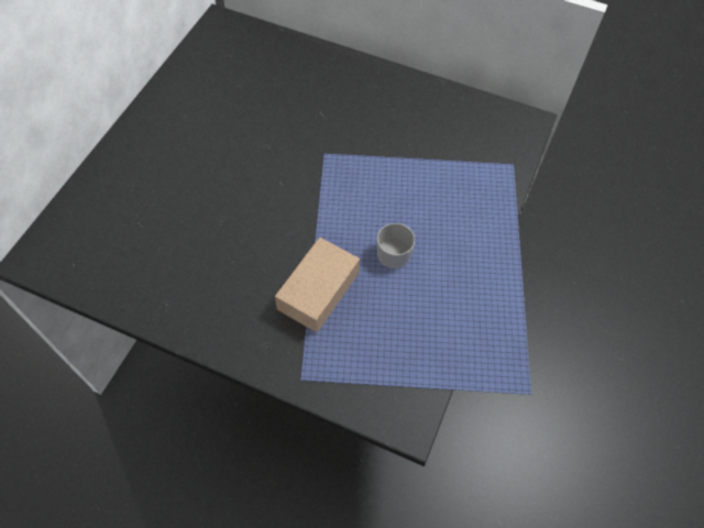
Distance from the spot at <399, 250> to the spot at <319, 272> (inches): 6.3
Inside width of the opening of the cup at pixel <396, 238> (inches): 2.4
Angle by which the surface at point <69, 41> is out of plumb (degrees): 0
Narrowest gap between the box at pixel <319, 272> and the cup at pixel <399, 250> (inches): 1.6
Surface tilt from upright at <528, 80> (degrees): 0
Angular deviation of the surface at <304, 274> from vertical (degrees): 90
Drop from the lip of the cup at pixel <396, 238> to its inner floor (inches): 1.8
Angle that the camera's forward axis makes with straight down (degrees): 30
